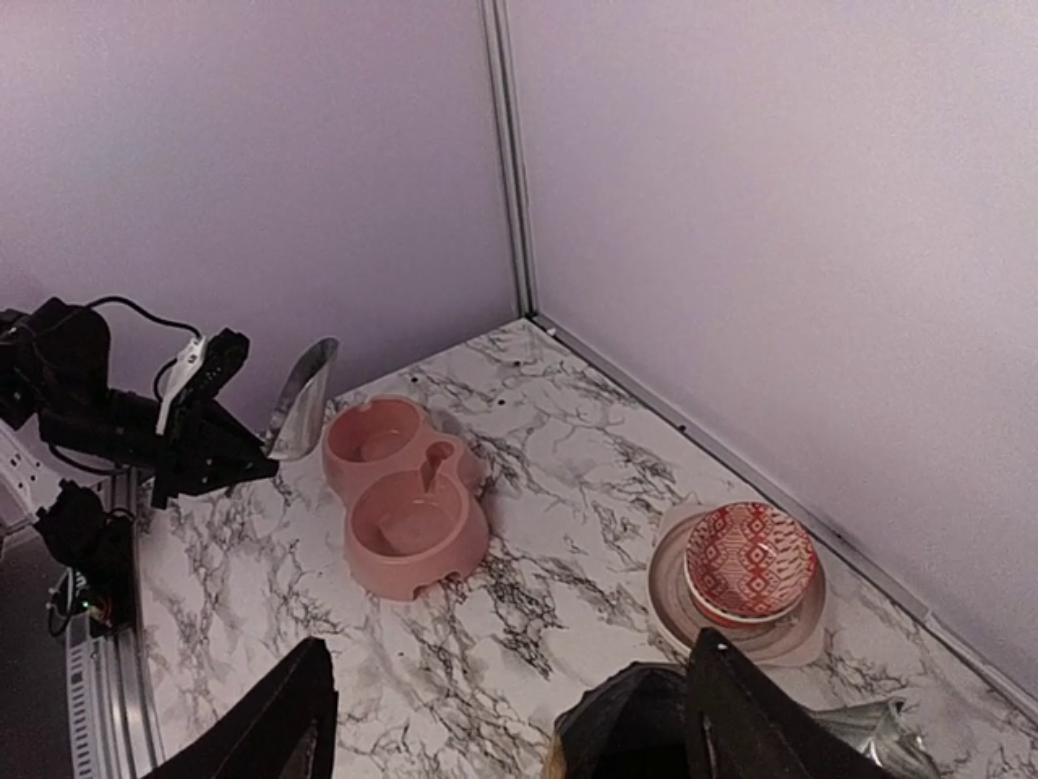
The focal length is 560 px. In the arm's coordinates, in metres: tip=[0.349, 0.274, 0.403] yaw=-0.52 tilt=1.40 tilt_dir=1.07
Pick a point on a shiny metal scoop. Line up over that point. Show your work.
Shiny metal scoop: at (297, 417)
Spot straight below the gripper: below the picture
Offset right in the picture ≈ -0.170 m
Offset up in the picture ≈ 0.268 m
Picture right, in the arm's axes = (cos(yaw), sin(yaw)) = (cos(-0.52), sin(-0.52)) = (0.868, -0.497)
Picture up, in the arm's axes = (-sin(yaw), cos(yaw)) = (0.497, 0.868)
Move = offset right × picture right + offset up × picture up = -0.170 × (0.868, -0.497) + 0.268 × (0.497, 0.868) = (-0.014, 0.317) m
Target = tip + move = (0.349, 0.274) + (-0.014, 0.317) = (0.335, 0.591) m
Distance to move = √((-0.014)² + 0.317²) = 0.317 m
Already lined up (within 0.02 m)? 0.317 ≥ 0.02, so no
